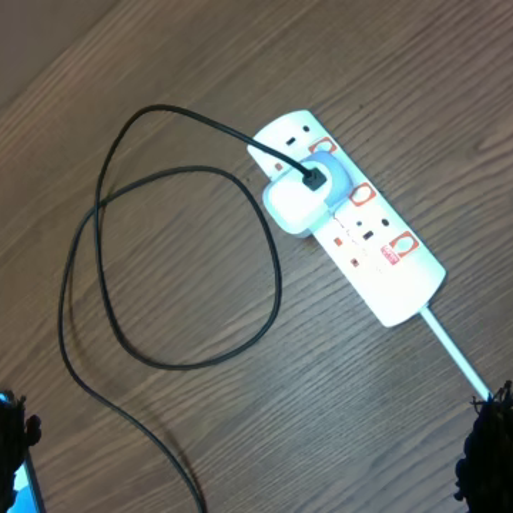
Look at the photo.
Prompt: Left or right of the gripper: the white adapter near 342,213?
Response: Right

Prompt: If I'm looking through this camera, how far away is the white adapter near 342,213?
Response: Around 0.387 meters

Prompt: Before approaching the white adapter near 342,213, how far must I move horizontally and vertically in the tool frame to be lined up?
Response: Right: 0.075 meters / down: 0.058 meters

